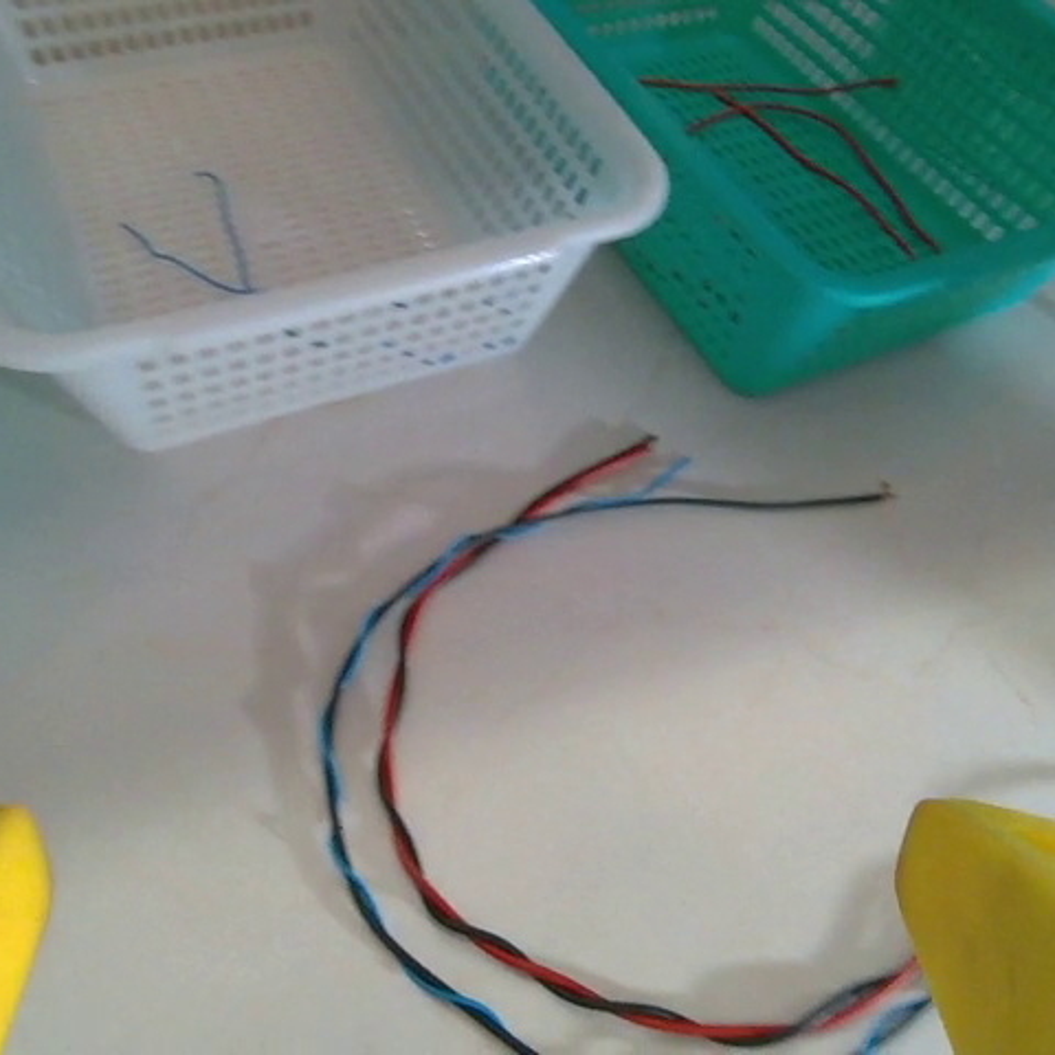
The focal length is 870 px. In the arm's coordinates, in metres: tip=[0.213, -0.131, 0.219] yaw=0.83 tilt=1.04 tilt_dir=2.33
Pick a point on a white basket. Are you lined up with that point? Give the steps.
White basket: at (420, 159)
Spot straight below the gripper: (396, 1010)
Error right in the image: about -0.001 m
Error up in the image: about 0.404 m
Image right, in the arm's axes = (cos(yaw), sin(yaw)) = (cos(0.83), sin(0.83)) = (0.675, 0.738)
Image up, in the arm's axes = (-sin(yaw), cos(yaw)) = (-0.738, 0.675)
Move = error right * image right + error up * image up = -0.001 * (0.675, 0.738) + 0.404 * (-0.738, 0.675) = (-0.299, 0.272) m
New position = tip + move = (0.213, -0.131) + (-0.299, 0.272) = (-0.086, 0.141) m
Distance to move = sqrt((-0.299)^2 + 0.272^2) = 0.404 m
Lined up (within 0.02 m)? 0.404 >= 0.02, so no
